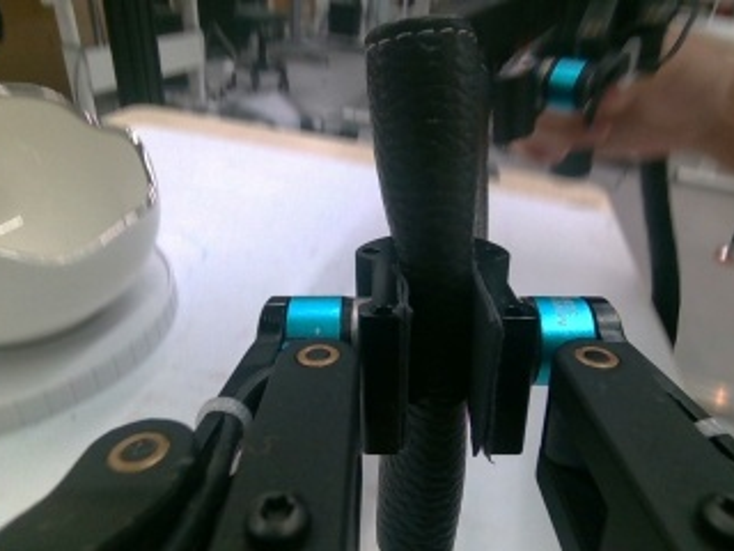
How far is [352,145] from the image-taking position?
1.724 feet

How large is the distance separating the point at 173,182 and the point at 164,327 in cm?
19.2

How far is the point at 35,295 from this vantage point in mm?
202

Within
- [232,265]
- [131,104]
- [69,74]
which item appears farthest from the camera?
[69,74]

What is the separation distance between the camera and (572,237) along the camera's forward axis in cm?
39.6

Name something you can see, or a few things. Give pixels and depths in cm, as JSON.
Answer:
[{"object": "wallet", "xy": [430, 150], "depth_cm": 8.7}]

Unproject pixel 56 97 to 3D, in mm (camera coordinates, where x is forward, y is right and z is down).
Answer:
(265, -163, -93)

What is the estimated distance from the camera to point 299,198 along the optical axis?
414 mm

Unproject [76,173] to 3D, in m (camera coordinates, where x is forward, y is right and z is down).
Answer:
(0.277, -0.159, -0.056)

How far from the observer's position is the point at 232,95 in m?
2.674

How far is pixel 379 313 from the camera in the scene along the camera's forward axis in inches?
3.26

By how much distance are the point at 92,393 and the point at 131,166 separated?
0.114 m

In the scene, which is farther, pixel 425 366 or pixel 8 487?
pixel 8 487

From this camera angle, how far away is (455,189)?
89mm

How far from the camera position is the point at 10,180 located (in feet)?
0.904

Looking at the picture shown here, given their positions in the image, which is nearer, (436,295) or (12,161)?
(436,295)

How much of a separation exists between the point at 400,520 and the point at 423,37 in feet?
0.312
